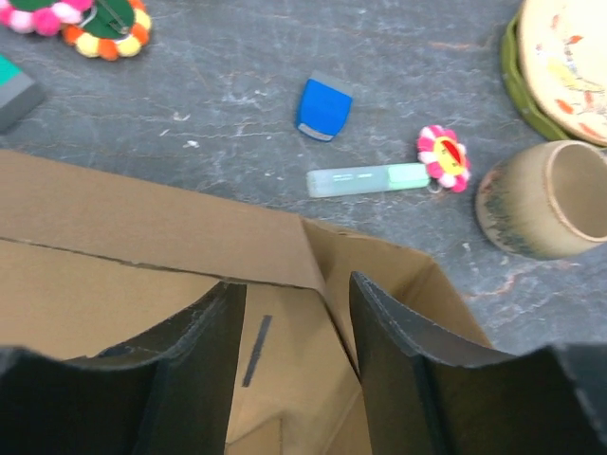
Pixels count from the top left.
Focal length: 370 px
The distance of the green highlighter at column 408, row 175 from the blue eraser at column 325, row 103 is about 0.096m.
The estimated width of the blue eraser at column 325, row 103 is 0.042m.
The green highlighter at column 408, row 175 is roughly 0.022m across.
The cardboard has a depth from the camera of 0.098m.
